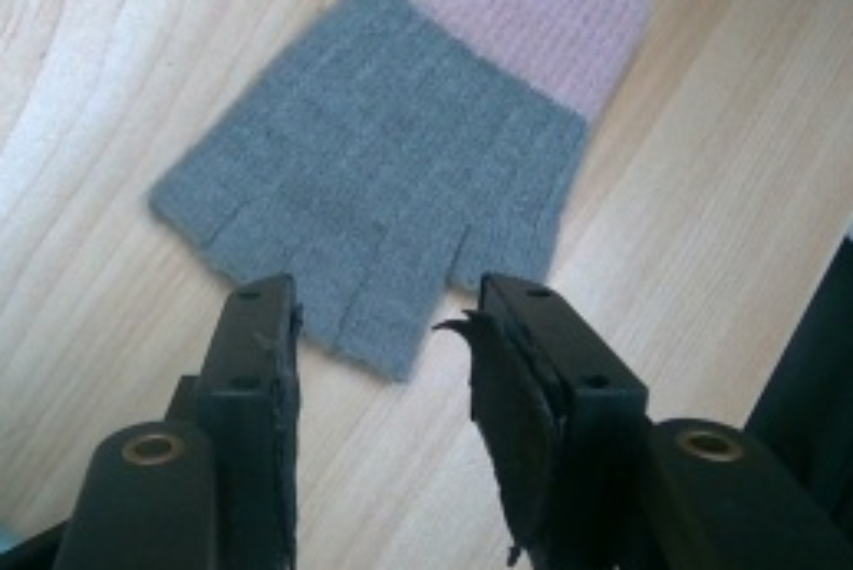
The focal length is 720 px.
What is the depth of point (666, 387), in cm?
23.2
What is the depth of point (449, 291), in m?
0.218
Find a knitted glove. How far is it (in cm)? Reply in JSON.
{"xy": [377, 179], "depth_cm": 21.3}
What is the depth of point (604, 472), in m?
0.080
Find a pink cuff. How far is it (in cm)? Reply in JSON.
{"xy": [545, 14], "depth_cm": 22.2}
